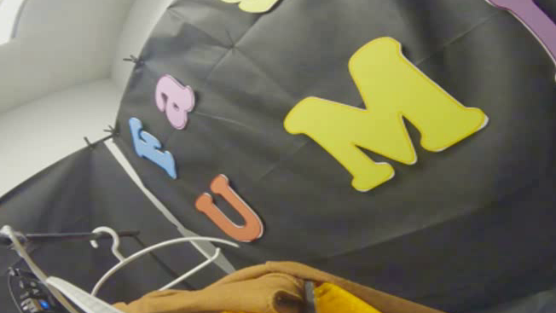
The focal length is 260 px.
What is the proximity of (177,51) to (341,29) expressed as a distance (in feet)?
1.677

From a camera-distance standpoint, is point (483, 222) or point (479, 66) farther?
point (483, 222)

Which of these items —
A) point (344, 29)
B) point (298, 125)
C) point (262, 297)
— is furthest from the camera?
point (298, 125)

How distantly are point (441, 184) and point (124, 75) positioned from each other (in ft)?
3.545

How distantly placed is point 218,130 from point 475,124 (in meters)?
0.670

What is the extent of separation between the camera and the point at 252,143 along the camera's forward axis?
2.381 ft

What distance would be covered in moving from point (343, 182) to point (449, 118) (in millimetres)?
331

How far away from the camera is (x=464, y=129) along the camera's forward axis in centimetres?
40.9

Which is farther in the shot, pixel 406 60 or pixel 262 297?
pixel 406 60

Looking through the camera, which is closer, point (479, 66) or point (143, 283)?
point (479, 66)

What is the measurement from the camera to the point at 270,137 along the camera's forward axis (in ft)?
2.270

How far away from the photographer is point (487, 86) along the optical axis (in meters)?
0.334

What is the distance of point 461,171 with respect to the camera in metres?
0.451

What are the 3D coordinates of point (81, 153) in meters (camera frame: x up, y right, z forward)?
(0.070, -0.864, 0.866)

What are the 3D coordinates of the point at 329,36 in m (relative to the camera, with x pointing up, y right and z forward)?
(0.295, 0.100, 0.475)

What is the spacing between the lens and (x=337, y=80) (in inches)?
20.77

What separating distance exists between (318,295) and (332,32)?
53.0 centimetres

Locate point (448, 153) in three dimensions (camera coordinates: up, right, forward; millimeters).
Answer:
(26, 356, 455)

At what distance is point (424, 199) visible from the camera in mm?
540

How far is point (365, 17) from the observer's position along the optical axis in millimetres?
410

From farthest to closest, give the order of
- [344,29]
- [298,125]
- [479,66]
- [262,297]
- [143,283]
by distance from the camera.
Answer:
[143,283], [298,125], [344,29], [479,66], [262,297]

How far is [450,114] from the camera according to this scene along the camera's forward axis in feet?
1.364

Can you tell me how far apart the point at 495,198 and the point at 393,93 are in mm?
353
